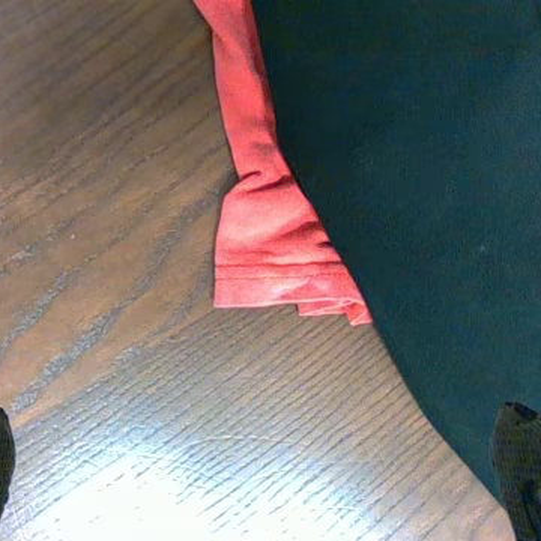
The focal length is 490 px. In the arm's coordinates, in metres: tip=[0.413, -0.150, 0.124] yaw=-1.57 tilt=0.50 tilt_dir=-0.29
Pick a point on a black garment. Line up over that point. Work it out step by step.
Black garment: at (508, 128)
Going straight down, the gripper lands at: (205, 357)
Offset right in the image ≈ 0.148 m
Offset up in the image ≈ 0.111 m
Image right, in the arm's axes = (cos(yaw), sin(yaw)) = (cos(-1.57), sin(-1.57)) = (0.001, -1.000)
Image up, in the arm's axes = (-sin(yaw), cos(yaw)) = (1.000, 0.001)
Move = offset right × image right + offset up × image up = 0.148 × (0.001, -1.000) + 0.111 × (1.000, 0.001) = (0.111, -0.148) m
Target = tip + move = (0.413, -0.150) + (0.111, -0.148) = (0.524, -0.298) m
Distance to move = √(0.111² + (-0.148)²) = 0.185 m
Lined up already (within 0.02 m)? 0.185 ≥ 0.02, so no
